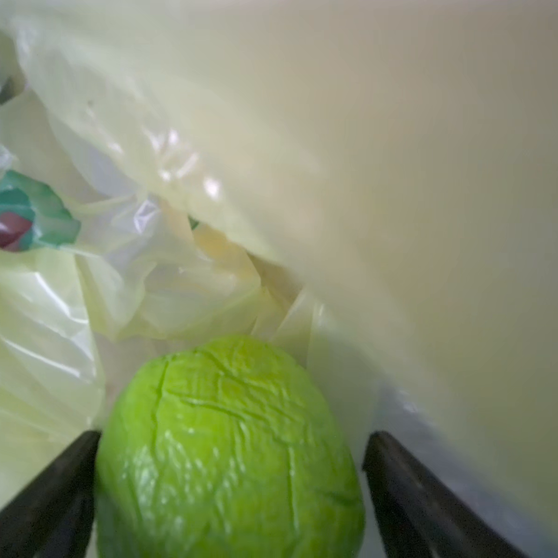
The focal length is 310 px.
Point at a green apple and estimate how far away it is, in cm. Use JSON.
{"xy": [227, 474], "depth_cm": 7.0}
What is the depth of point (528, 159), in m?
0.145
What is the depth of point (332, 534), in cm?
7.0
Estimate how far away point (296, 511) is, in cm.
6.9
